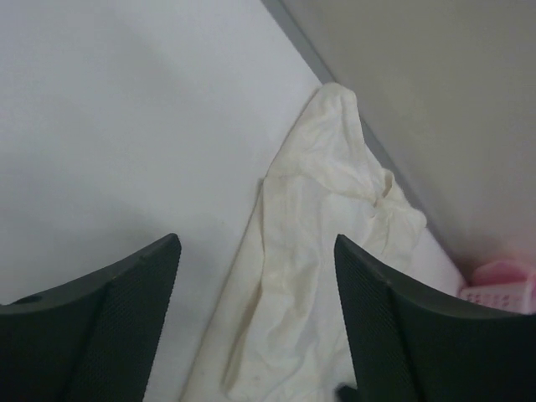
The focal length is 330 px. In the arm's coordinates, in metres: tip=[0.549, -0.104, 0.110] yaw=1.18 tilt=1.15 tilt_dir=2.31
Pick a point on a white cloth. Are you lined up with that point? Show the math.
White cloth: pixel (274, 345)
Spot straight below the gripper: (163, 237)
Offset right in the picture ≈ 0.091 m
Offset up in the picture ≈ -0.086 m
Picture right, in the arm's axes = (cos(yaw), sin(yaw)) = (cos(1.18), sin(1.18)) = (0.381, 0.925)
Picture up, in the arm's axes = (-sin(yaw), cos(yaw)) = (-0.925, 0.381)
Move = offset right × picture right + offset up × picture up = 0.091 × (0.381, 0.925) + (-0.086) × (-0.925, 0.381) = (0.114, 0.051) m
Target = tip + move = (0.549, -0.104) + (0.114, 0.051) = (0.663, -0.053) m
Distance to move = √(0.114² + 0.051²) = 0.125 m
Lined up (within 0.02 m)? 0.125 ≥ 0.02, so no
